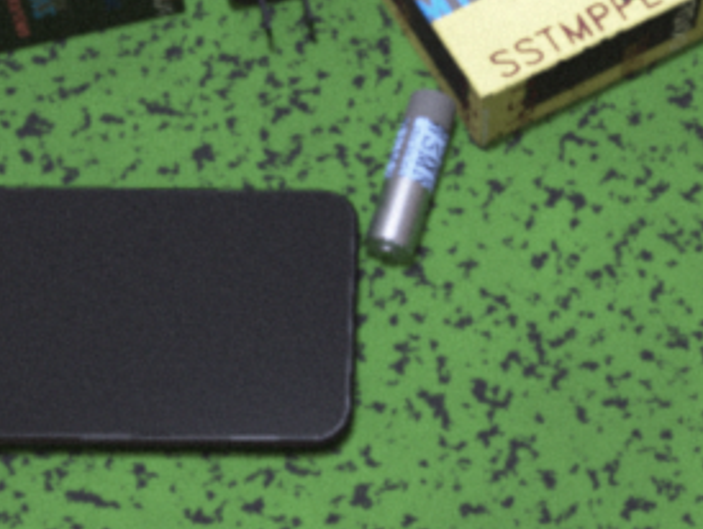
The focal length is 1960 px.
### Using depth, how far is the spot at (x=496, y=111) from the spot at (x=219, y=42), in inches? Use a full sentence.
The estimated distance from the spot at (x=219, y=42) to the spot at (x=496, y=111) is 3.6 in.

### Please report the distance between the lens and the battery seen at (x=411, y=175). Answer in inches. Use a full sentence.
The range from the camera to the battery seen at (x=411, y=175) is 21.8 in.

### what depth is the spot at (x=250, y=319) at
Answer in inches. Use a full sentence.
The distance between the lens and the spot at (x=250, y=319) is 21.3 in.

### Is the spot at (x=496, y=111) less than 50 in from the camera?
Yes.

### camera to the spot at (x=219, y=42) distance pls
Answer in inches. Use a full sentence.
The distance from the camera to the spot at (x=219, y=42) is 23.3 in.

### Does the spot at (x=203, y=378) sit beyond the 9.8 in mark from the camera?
Yes.

